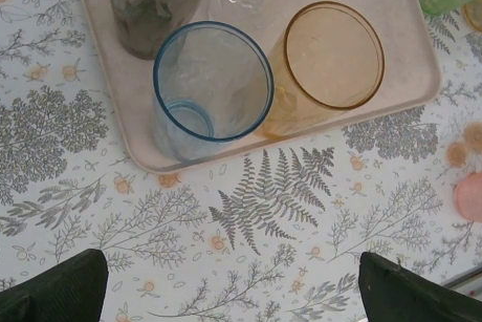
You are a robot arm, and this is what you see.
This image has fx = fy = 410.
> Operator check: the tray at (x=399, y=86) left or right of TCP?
right
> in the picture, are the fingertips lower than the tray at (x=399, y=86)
yes
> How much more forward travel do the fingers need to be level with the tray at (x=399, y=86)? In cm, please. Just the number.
34.0
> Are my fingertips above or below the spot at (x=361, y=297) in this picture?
above
